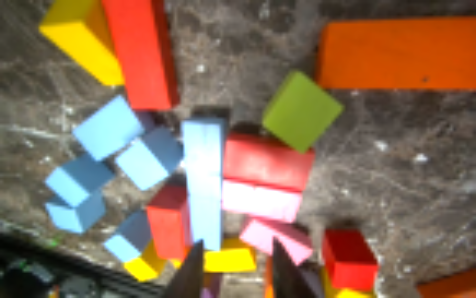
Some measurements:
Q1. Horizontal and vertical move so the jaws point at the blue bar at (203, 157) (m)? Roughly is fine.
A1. left by 0.02 metres, then up by 0.03 metres

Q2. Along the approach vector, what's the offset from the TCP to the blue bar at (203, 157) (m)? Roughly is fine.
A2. around 0.05 metres

